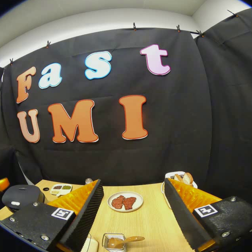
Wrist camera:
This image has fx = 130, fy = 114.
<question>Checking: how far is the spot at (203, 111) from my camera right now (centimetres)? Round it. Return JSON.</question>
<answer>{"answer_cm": 74}</answer>
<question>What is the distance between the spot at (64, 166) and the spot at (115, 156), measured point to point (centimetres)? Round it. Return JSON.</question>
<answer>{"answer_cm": 44}</answer>
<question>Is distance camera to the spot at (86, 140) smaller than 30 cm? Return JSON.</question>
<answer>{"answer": false}</answer>
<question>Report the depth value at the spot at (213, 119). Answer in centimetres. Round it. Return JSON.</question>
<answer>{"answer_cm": 72}</answer>
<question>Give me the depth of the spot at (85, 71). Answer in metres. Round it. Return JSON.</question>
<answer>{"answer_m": 0.76}</answer>
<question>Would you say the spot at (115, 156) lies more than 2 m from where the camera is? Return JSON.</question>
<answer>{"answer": false}</answer>
